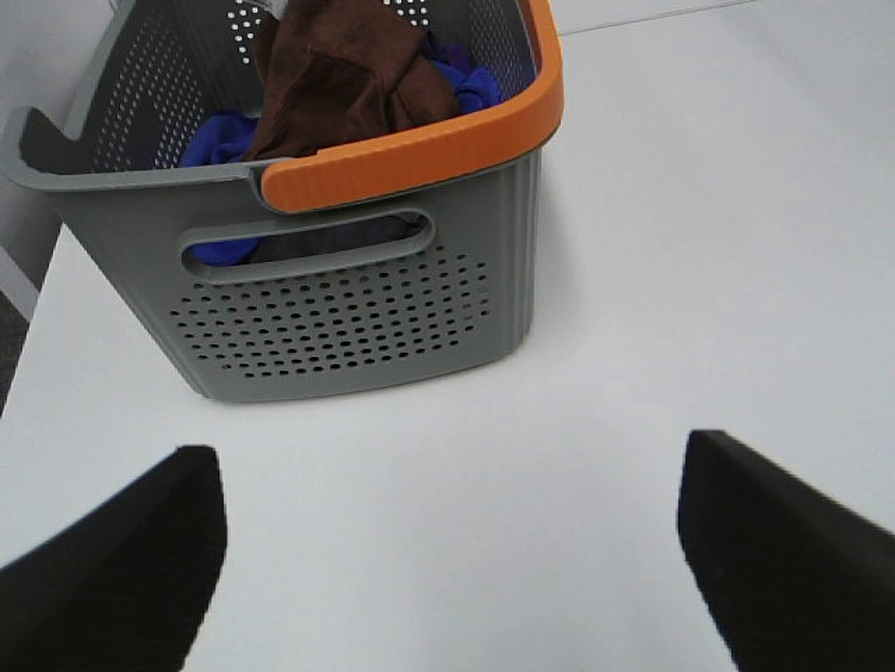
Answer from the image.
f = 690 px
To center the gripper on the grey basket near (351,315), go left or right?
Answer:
left
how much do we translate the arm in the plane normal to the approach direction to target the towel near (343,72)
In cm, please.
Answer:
left by 6.5 cm, up by 5.3 cm
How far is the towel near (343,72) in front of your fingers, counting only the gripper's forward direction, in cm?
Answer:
40.9 cm
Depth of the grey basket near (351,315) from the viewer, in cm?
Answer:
37.5 cm
